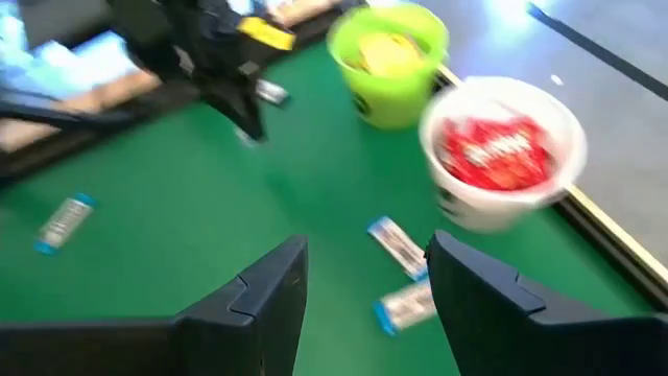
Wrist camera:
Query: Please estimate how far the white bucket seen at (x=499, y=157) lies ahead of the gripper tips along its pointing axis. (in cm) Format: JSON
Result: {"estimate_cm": 22.6}
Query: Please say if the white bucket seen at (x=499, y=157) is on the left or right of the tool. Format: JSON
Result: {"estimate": "right"}
